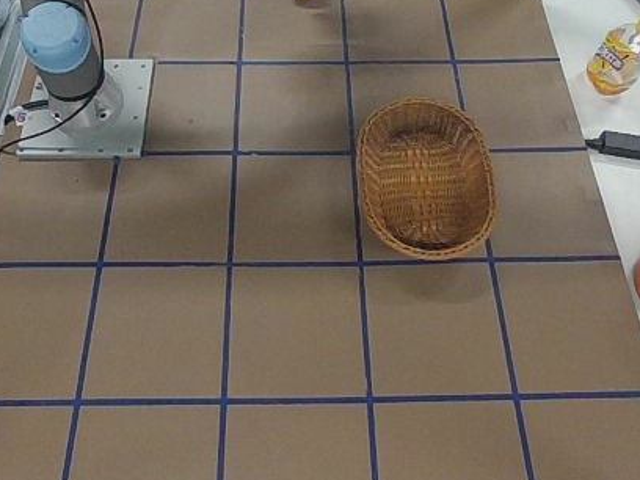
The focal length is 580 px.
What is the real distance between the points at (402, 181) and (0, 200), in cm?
78.3
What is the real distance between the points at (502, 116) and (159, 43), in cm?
77.5
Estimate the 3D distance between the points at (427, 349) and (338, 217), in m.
0.287
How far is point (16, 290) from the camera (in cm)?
103.6
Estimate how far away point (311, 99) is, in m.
1.245
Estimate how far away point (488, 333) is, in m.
0.998
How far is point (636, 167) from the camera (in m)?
1.247
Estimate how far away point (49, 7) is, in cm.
104.6
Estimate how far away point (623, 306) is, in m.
1.016
